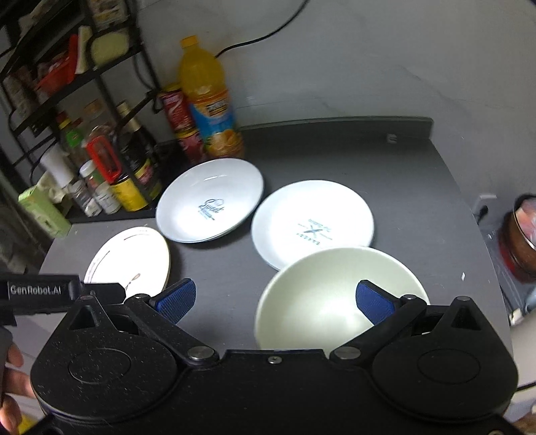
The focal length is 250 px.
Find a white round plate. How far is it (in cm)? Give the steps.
Location: (310, 216)
Edges: (251, 235), (366, 204)
Size in the image = √((366 − 251)² + (235 − 204)²) = 119 px
True size ≈ 17.6 cm
Distance = focal length × true size / size in the image = 250 × 17.6 / 119 = 37.0 cm
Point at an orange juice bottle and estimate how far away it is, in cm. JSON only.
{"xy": [201, 77], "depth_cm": 36.6}
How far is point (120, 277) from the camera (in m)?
0.380
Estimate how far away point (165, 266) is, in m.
0.351
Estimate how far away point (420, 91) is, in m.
0.411
